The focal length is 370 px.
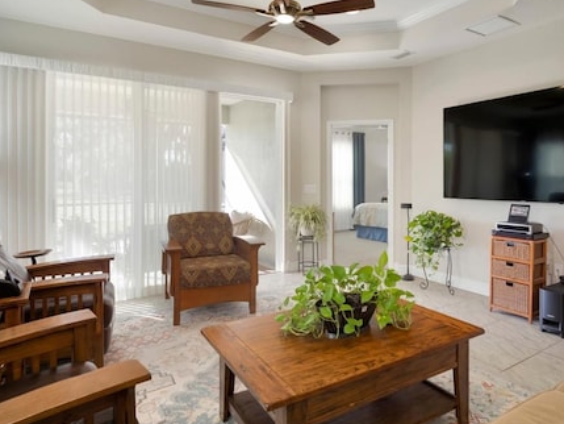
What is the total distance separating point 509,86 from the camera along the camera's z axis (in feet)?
11.7

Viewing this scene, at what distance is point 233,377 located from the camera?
1970mm

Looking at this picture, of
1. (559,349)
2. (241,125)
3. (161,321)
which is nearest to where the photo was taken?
(559,349)

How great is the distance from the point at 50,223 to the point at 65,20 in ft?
6.16

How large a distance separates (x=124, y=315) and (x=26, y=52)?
2.57 metres

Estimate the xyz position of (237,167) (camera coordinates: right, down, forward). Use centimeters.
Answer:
(-72, -75, 627)

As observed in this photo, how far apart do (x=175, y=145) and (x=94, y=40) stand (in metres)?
1.26

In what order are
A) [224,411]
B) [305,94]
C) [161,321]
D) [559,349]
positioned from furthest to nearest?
[305,94] > [161,321] > [559,349] > [224,411]

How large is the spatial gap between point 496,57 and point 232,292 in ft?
11.8

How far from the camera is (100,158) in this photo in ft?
12.9

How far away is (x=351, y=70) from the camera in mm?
4836

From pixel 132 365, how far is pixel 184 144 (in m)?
3.31

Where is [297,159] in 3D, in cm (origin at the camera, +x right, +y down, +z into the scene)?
(24, -72, 507)

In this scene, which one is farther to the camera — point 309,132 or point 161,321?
point 309,132

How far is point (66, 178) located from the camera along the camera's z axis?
381cm

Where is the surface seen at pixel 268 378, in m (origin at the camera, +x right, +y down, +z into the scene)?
(-0.04, 0.64, 1.47)

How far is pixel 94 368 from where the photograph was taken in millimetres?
1695

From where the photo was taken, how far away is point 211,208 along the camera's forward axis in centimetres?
451

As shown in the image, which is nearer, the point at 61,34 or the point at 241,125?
the point at 61,34

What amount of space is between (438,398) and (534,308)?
1.90 m

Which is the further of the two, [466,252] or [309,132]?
[309,132]

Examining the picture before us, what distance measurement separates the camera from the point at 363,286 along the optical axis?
6.09ft

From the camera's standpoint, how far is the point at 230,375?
194 cm
